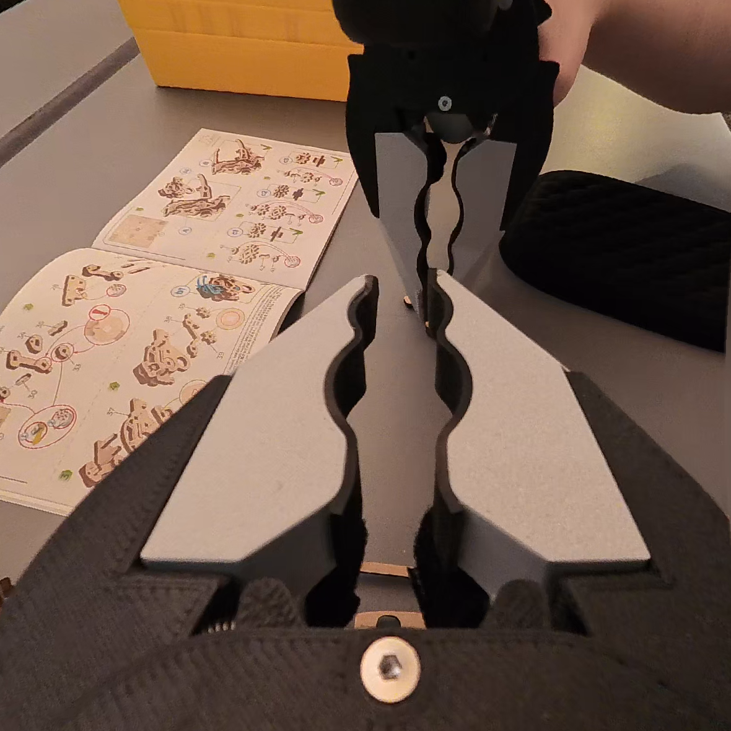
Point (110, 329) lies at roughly 10.7 in from the camera.
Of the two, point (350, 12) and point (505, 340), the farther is point (350, 12).
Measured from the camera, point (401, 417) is 10.1 in away.
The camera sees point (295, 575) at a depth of 2.9 in.
